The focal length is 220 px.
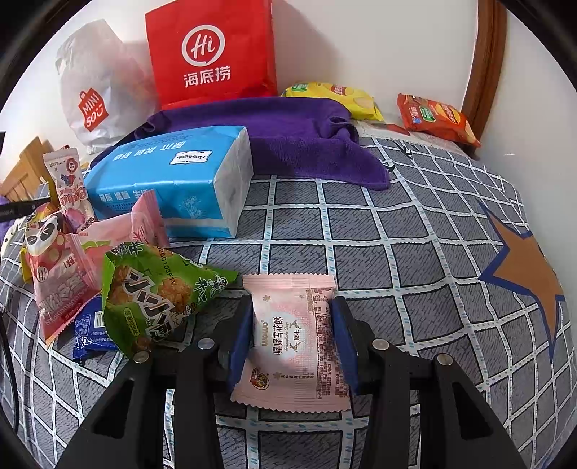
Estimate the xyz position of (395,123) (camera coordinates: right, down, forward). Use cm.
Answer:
(20.0, -23.9, 35.7)

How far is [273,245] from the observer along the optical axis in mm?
152

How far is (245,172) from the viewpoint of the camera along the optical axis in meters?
0.175

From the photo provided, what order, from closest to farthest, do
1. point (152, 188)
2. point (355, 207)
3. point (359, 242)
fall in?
point (152, 188) < point (359, 242) < point (355, 207)

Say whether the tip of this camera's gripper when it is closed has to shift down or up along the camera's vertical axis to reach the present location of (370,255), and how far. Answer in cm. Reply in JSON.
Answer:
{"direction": "up", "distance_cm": 3.0}

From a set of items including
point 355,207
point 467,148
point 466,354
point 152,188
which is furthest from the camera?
point 467,148

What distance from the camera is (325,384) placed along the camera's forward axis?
0.088 m

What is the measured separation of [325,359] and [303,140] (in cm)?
17.2

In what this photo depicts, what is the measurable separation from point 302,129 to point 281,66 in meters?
0.236

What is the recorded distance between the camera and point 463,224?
0.167 meters

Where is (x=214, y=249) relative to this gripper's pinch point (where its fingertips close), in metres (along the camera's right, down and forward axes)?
(-0.056, -0.034, 0.020)

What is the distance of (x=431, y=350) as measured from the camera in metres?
0.099

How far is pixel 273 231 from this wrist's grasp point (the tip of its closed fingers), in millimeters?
59

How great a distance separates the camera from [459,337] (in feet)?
0.324

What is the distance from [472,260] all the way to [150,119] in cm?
51.0

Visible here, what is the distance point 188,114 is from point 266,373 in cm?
42.6

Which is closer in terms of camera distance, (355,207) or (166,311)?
(166,311)

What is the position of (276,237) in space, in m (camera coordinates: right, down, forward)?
(-0.012, -0.006, 0.158)

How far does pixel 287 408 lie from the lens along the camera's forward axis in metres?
0.082

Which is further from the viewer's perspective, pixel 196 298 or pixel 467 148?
pixel 467 148

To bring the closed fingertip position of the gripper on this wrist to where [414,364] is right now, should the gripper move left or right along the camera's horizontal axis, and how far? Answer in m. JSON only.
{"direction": "right", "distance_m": 0.043}

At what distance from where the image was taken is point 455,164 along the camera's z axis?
247 mm

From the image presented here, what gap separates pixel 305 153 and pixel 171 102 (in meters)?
0.348

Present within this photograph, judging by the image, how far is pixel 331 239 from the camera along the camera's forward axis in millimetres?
156

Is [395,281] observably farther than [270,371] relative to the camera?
Yes

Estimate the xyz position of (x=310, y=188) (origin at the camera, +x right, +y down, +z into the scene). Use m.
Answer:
(0.016, -0.051, 0.195)
